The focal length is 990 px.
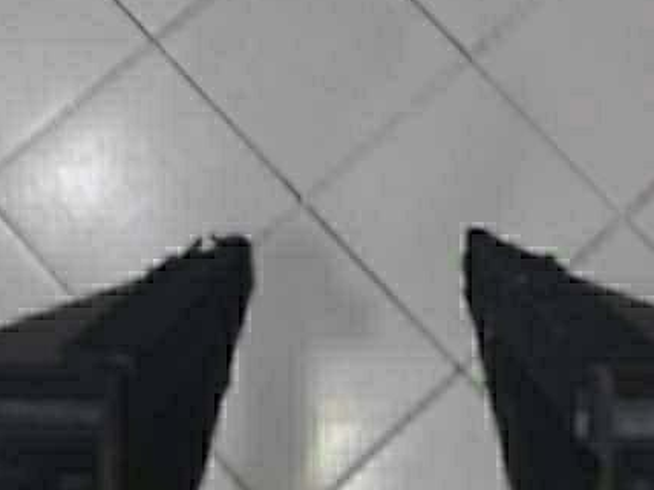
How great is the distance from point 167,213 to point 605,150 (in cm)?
52.8

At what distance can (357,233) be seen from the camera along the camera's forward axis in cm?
115.9

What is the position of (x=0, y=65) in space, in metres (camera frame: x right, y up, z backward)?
(-0.388, 0.215, -1.186)

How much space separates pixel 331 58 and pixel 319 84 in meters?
0.036

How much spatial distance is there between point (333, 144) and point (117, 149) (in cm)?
25.3

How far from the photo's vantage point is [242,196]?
116.3 centimetres

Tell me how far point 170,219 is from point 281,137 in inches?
6.34

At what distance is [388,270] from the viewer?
1.155 metres

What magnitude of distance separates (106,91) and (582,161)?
575mm

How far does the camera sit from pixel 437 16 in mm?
1185

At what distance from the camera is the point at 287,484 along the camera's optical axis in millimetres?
1134

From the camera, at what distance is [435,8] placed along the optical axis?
118.7cm

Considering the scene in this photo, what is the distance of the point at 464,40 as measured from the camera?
1182 millimetres

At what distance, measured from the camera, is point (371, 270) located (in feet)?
3.793

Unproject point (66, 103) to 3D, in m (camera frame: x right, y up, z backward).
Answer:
(-0.308, 0.168, -1.177)

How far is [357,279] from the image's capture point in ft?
3.788

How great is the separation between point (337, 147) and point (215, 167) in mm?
146

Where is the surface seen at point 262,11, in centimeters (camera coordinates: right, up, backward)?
(-7.8, 28.2, -118.2)
